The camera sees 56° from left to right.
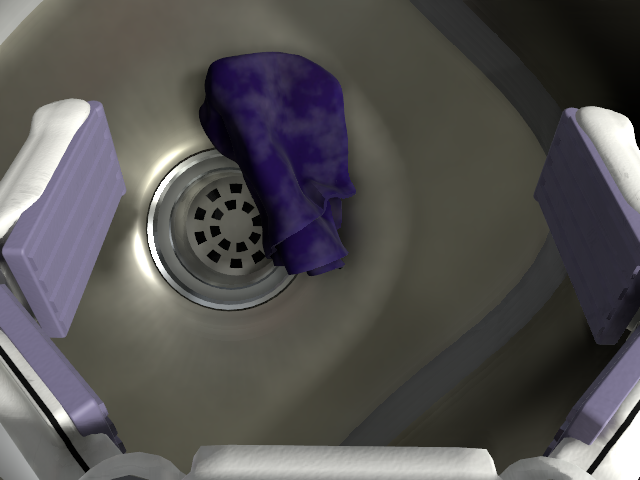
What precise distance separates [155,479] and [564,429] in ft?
0.179

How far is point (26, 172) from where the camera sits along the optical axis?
0.107 metres

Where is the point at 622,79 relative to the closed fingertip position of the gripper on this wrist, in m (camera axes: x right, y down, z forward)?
(0.127, -0.048, 0.122)

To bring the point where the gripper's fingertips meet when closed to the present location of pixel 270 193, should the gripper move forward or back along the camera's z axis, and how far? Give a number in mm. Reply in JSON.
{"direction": "forward", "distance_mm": 156}

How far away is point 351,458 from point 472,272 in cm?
28.7

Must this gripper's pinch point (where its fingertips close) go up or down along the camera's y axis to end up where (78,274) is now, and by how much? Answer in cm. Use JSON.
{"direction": "down", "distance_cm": 2.7}

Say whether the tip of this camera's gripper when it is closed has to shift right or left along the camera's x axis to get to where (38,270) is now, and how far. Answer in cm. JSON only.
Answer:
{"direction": "left", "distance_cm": 5.0}

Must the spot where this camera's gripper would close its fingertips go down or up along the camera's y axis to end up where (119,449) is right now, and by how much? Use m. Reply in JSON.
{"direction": "down", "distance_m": 0.051}

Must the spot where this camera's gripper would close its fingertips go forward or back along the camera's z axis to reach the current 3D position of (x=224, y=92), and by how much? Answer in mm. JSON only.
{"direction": "forward", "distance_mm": 160}

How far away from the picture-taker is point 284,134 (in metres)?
0.315

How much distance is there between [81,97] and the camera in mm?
330

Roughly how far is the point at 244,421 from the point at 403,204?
15.5cm

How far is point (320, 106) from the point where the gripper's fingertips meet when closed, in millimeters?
187

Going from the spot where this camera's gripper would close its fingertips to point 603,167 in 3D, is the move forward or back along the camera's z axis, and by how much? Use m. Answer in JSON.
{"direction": "back", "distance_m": 0.023}

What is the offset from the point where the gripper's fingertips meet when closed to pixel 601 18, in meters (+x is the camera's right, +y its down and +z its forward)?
(0.110, -0.068, 0.105)

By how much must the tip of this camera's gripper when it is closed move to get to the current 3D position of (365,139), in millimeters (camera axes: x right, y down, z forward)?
(23, -35, 198)

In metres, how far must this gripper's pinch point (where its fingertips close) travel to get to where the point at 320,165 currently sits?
0.191

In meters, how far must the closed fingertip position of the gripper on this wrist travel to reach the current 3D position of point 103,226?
0.052

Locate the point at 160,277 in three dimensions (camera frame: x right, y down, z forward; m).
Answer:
(-0.092, 0.022, 0.346)

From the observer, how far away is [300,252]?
0.294 metres
